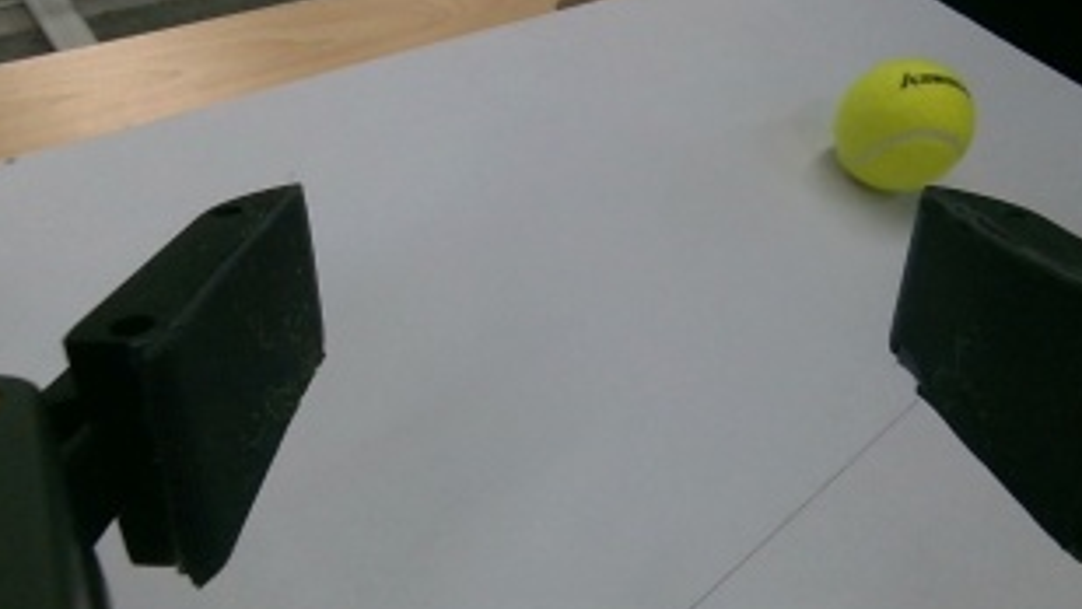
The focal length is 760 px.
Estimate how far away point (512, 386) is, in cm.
28.0
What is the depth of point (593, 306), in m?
0.313
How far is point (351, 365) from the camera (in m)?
0.274
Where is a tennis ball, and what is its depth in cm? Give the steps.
Position in the image: (901, 124)
Edges: (905, 61), (905, 190)
Apparent span = 190 − 61 = 129 px
Physical span ≈ 6.3 cm
Distance = focal length × physical span / apparent span = 760 × 6.3 / 129 = 37.1 cm
